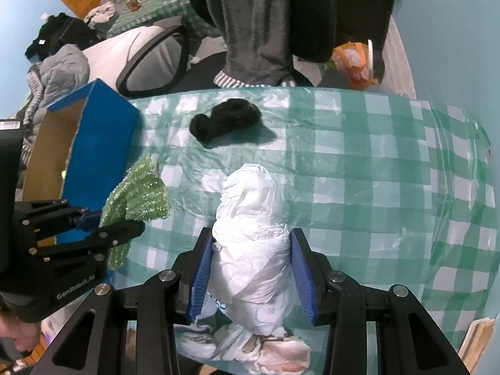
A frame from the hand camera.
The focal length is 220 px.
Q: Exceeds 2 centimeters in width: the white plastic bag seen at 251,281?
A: yes
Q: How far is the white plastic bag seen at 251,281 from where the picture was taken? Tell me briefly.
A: Approximately 9.6 centimeters.
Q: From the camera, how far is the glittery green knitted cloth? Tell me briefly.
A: 16.7 centimeters, roughly.
